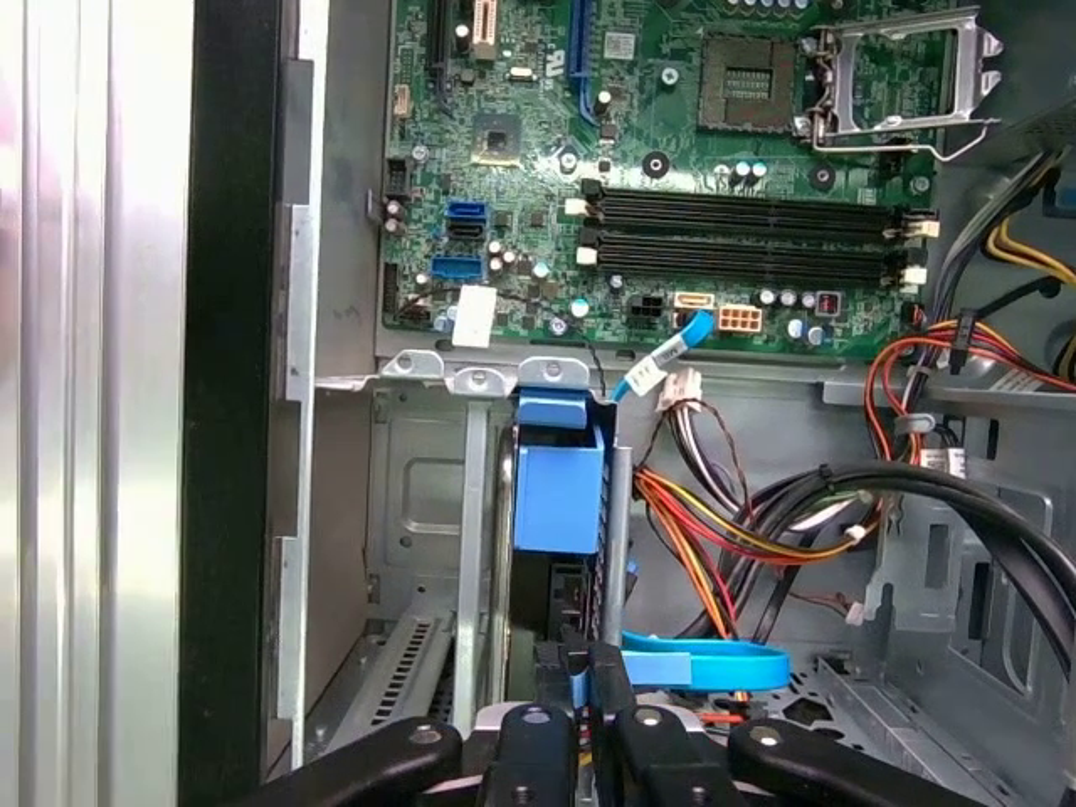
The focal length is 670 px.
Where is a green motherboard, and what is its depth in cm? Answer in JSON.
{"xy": [599, 160], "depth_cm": 29.7}
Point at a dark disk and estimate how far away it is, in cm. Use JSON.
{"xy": [656, 163], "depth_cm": 29.6}
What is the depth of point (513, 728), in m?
0.107
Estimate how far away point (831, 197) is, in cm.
29.8
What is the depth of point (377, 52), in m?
0.279
